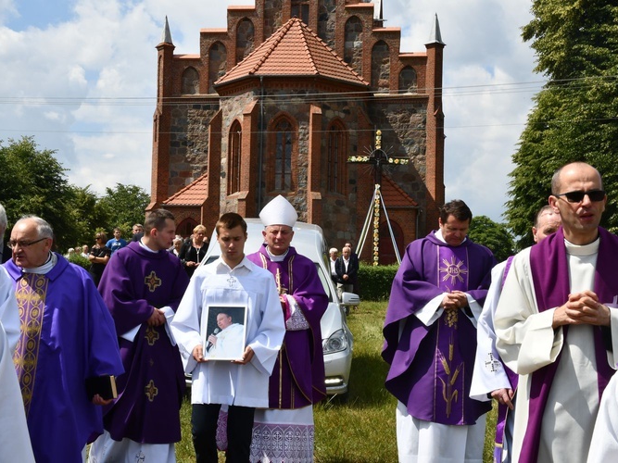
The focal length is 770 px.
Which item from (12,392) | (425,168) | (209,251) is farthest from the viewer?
(425,168)

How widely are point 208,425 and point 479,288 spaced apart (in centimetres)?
243

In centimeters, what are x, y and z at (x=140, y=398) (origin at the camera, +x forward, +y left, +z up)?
(621, 135, -134)

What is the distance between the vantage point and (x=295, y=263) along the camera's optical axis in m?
6.54

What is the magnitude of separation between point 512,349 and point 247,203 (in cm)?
2726

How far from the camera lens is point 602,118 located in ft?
88.6

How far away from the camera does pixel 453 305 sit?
19.9 ft

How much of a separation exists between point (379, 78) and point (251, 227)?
26055 millimetres

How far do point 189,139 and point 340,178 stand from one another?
827cm

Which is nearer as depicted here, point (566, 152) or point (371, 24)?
point (566, 152)

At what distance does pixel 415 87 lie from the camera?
115ft

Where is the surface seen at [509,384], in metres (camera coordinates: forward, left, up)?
(5.11, -1.33, -1.02)

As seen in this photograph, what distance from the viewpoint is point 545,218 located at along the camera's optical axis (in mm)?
5622

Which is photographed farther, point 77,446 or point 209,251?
point 209,251

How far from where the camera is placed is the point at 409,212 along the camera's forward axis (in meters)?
33.3

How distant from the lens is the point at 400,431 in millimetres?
6296

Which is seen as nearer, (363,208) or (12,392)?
(12,392)

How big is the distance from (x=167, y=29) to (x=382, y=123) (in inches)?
443

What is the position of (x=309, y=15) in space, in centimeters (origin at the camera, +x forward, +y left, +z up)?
(3591, 0, 1006)

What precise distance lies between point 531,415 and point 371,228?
92.6ft

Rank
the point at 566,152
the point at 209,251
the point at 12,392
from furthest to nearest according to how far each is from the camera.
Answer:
the point at 566,152, the point at 209,251, the point at 12,392

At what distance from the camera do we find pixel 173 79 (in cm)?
3654

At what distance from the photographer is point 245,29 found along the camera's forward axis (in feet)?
121
